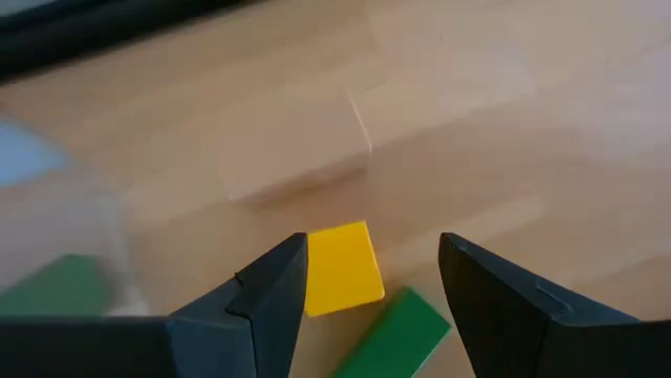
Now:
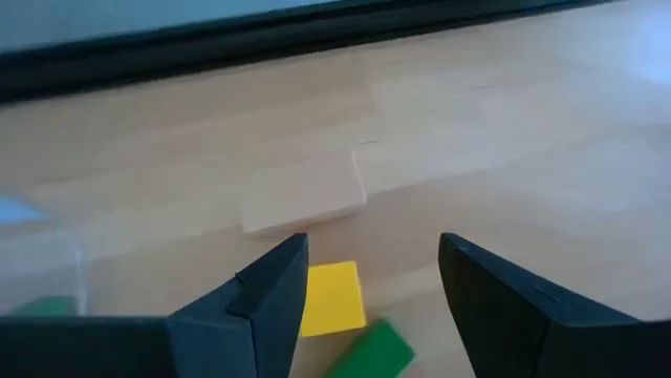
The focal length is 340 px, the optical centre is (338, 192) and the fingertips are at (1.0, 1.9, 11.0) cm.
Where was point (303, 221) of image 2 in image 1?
[300, 180]
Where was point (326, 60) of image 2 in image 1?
out of view
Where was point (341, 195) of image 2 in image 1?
[339, 146]
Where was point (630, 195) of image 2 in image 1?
out of view
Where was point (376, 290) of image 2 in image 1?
[394, 256]
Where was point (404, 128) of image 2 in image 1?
[413, 63]
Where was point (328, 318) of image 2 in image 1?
[341, 292]
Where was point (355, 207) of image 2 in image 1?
[360, 159]
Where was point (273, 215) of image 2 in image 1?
[260, 175]
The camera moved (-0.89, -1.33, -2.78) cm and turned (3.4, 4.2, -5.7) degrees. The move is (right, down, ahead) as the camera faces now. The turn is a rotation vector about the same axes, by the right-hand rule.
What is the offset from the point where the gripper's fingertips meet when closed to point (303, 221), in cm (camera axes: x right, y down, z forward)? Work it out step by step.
Match in image 1: (300, 180)
Lens distortion: small
Without the rotation = (300, 180) rotated by (-3.4, -4.2, 5.7) degrees = (275, 195)
Shift in x = 275 - 303 = -28 px
Pixels from centre = 275 - 338 = -63 px
Depth = (focal length * move right - pixels from centre * move ahead) / shift = (340 * (-0.89) - (-63) * (-2.78)) / (-28) = (-302.6 - 175.14) / (-28) = -477.74 / (-28) = 17.1 cm
Right of the camera = (x - centre x) * depth / focal length = (303 - 338) * 17.1 / 340 = -1.8 cm
Down from the camera = (y - centre y) * depth / focal length = (221 - 192) * 17.1 / 340 = 1.5 cm
From the fingertips = (right, down, depth) - fingertips = (-1.8, 1.5, 17.1) - (1.0, 1.9, 11.0) = (-2.8, -0.4, 6.1) cm
Between the fingers? no
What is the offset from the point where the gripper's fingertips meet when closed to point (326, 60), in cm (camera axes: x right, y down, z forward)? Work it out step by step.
Match in image 1: out of view, so can't triangulate
Estimated depth ≈ 21.4 cm
Right of the camera = (x - centre x) * depth / focal length = (326 - 338) * 21.4 / 340 = -0.8 cm
Down from the camera = (y - centre y) * depth / focal length = (60 - 192) * 21.4 / 340 = -8.3 cm
From the fingertips = (right, down, depth) - fingertips = (-0.8, -8.3, 21.4) - (1.0, 1.9, 11.0) = (-1.8, -10.2, 10.4) cm
Between the fingers? no
